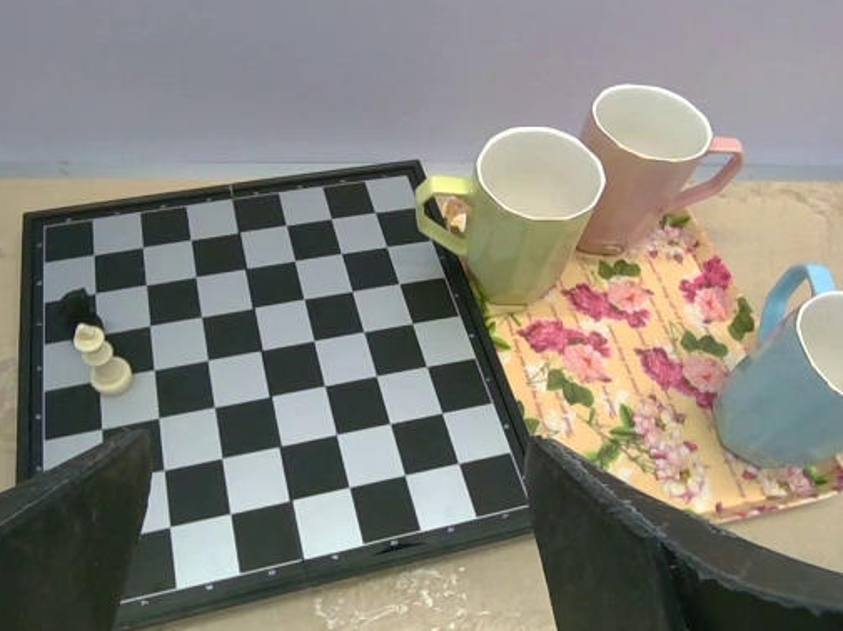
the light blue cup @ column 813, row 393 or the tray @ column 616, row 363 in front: The light blue cup.
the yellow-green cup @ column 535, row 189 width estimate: 107mm.
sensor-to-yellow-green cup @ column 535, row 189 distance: 447mm.
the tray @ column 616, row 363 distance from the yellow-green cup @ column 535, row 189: 141mm.
